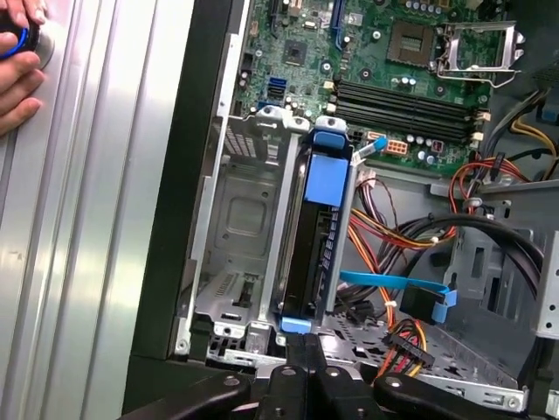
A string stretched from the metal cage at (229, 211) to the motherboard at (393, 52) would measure 0.223 meters.
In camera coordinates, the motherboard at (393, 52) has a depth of 0.334 meters.
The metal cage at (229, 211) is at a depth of 0.346 meters.
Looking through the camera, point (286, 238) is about 0.201 meters away.
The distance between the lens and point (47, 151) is 0.343 meters.
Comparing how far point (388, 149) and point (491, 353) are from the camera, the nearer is point (491, 353).
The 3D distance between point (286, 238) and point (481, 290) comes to 0.201 meters.
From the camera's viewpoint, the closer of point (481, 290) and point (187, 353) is point (187, 353).
